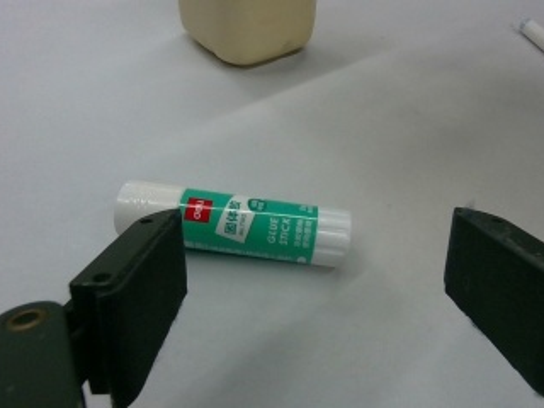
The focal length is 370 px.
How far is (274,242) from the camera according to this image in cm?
15.2

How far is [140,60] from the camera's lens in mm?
269

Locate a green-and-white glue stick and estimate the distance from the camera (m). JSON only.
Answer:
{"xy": [233, 223], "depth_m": 0.151}

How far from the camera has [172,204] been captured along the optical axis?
6.00 inches

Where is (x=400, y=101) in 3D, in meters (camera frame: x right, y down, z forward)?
(0.091, -0.073, 0.257)

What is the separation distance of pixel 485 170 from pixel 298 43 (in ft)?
0.526

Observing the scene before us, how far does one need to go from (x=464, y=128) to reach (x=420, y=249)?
0.114m

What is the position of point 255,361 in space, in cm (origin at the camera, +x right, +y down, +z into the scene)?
(-0.6, 5.8, 13.7)

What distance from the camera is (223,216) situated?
0.151 metres

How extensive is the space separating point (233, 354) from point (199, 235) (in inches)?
1.90

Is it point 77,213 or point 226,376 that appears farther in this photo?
point 77,213

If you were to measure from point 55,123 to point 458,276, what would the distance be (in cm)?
22.4

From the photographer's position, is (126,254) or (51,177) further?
(51,177)

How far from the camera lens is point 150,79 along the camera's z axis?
25.5 cm

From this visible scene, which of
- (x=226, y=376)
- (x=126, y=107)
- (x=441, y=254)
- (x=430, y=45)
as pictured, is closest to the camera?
(x=226, y=376)

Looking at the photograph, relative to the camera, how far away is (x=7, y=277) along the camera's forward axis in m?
0.153

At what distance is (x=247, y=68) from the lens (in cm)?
27.1

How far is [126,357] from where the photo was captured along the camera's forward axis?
0.068m
